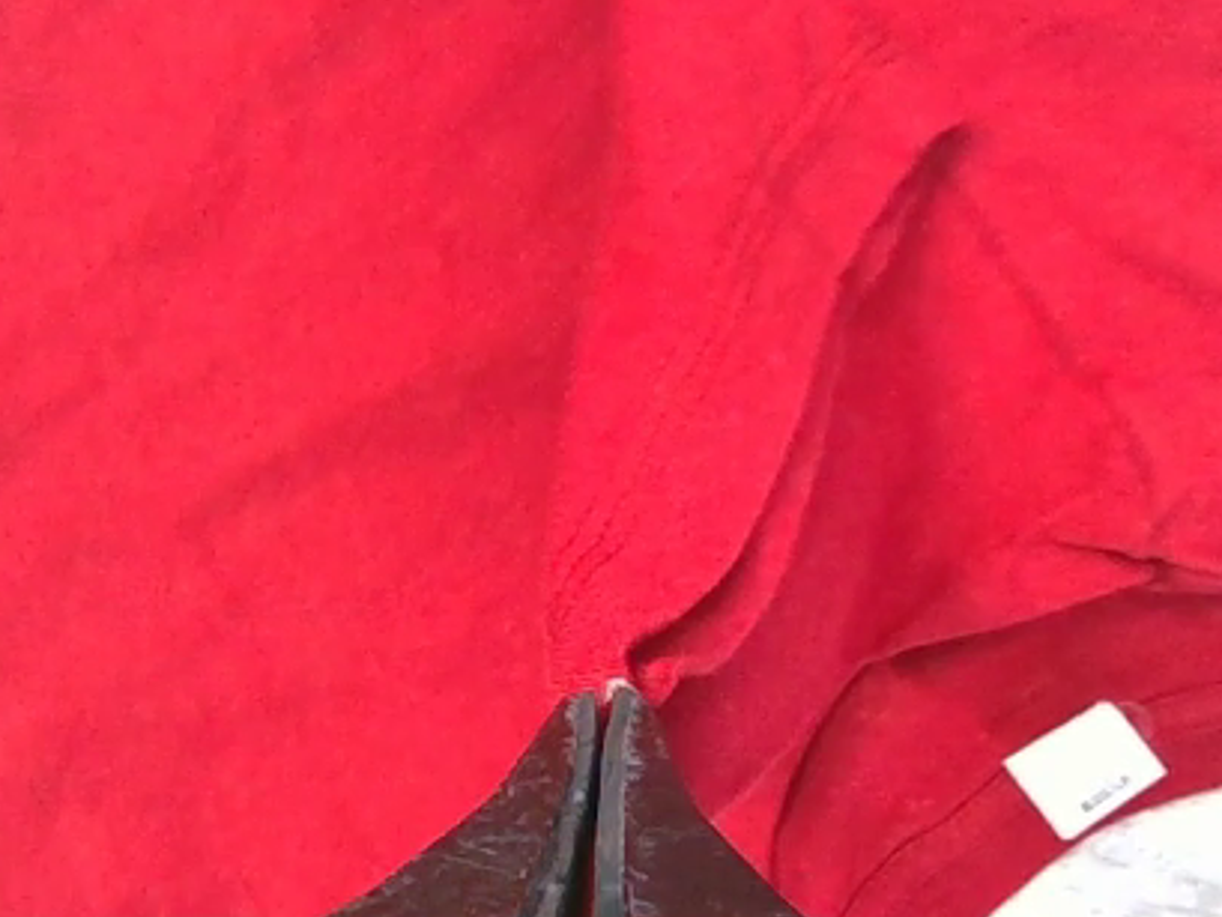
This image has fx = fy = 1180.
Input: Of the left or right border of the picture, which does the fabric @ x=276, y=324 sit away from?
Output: Right.
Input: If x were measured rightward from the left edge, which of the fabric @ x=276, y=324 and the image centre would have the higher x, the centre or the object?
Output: The centre.
